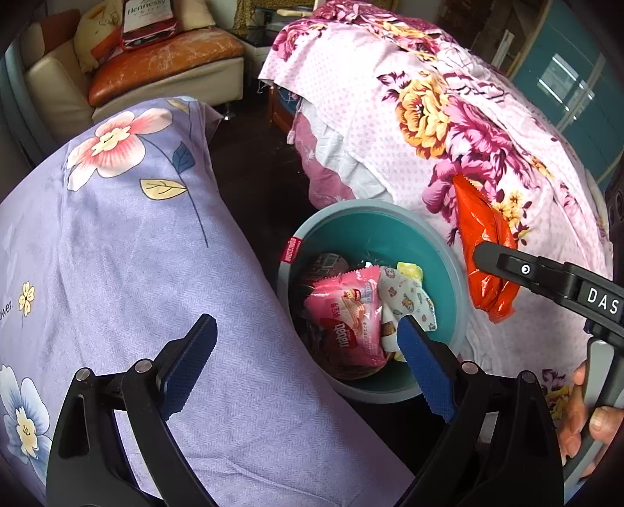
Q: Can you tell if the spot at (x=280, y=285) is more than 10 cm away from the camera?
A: Yes.
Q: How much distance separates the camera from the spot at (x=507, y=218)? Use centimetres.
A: 22.0 cm.
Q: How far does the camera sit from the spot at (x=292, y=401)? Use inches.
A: 5.3 in.
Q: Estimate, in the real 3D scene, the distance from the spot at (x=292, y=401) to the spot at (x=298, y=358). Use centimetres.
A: 3.1 cm.
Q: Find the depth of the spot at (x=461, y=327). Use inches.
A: 9.1 in.
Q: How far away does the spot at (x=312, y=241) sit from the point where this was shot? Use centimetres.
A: 27.9 cm.
